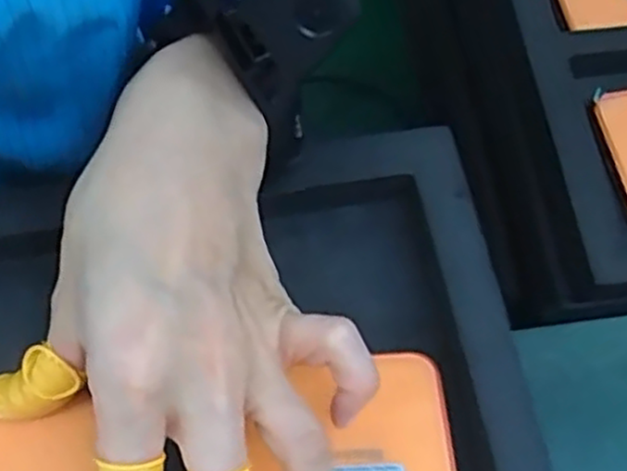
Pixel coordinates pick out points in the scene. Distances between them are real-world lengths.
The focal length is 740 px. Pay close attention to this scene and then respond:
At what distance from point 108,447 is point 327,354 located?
0.07 metres

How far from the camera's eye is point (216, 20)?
0.24 meters

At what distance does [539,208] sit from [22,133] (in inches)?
9.81

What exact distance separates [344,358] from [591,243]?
6.77 inches

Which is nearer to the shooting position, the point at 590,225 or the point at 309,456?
the point at 309,456

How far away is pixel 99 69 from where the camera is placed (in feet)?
0.85

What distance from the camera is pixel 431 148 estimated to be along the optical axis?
0.30 meters

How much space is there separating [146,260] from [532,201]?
240 mm

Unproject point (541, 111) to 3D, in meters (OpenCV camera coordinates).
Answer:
(0.113, -0.059, 0.380)

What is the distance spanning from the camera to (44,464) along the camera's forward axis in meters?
0.25

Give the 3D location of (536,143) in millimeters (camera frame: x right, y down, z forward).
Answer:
(113, -45, 386)

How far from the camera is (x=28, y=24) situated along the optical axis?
21.5cm

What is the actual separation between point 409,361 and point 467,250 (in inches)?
1.88

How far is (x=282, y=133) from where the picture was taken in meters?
0.26

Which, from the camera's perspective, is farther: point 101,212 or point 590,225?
point 590,225

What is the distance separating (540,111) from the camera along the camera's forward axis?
380mm

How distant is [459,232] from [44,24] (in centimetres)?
16.1

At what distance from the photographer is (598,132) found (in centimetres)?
38.2

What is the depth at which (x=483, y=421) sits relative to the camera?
0.26m

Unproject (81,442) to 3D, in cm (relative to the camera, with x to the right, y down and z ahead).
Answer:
(-8.1, 7.3, 25.0)
